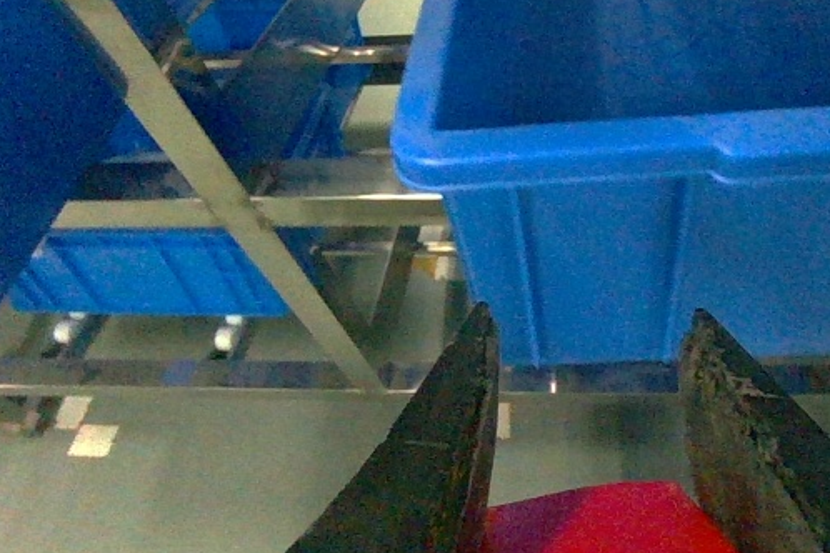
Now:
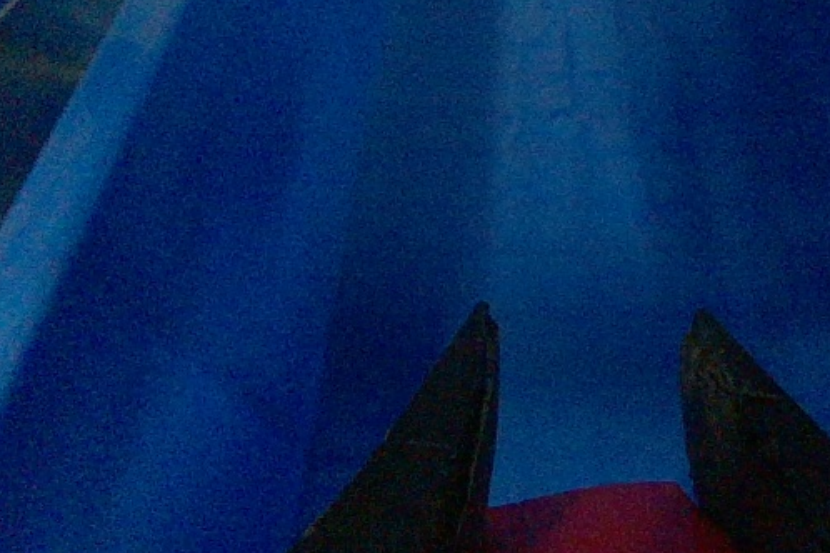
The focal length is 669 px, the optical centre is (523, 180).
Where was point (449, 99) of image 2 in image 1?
[567, 35]
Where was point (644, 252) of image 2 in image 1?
[702, 99]
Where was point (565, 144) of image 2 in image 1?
[646, 52]
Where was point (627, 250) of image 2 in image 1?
[691, 99]
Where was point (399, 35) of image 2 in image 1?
[530, 6]
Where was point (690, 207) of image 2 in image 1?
[730, 77]
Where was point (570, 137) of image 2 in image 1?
[649, 49]
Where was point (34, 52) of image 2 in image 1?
[307, 24]
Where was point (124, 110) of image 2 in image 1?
out of view
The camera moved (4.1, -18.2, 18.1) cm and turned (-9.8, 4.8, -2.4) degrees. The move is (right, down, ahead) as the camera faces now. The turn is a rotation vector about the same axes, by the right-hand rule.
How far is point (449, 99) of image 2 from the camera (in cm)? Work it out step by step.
In image 1: (567, 35)
Lens distortion: small
Corrected for the turn = (567, 35) rotated by (9.8, -4.8, 2.4) degrees = (520, -89)
Shift in y = -89 − 99 = -188 px
Pixels from centre = -89 − 180 = -269 px
Depth = (focal length × move down − pixels from centre × move ahead) ÷ shift = (669 × (-18.2) − (-269) × 18.1) ÷ (-188) = (-12175.8 − (-4868.9)) ÷ (-188) = -7306.9 ÷ (-188) = 38.9 cm
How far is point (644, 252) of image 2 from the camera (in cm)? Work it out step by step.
In image 1: (702, 99)
Lens distortion: small
Corrected for the turn = (702, 99) rotated by (9.8, -4.8, 2.4) degrees = (654, -11)
Shift in y = -11 − 252 = -263 px
Pixels from centre = -11 − 180 = -191 px
Depth = (focal length × move down − pixels from centre × move ahead) ÷ shift = (669 × (-18.2) − (-191) × 18.1) ÷ (-263) = (-12175.8 − (-3457.1)) ÷ (-263) = -8718.7 ÷ (-263) = 33.2 cm
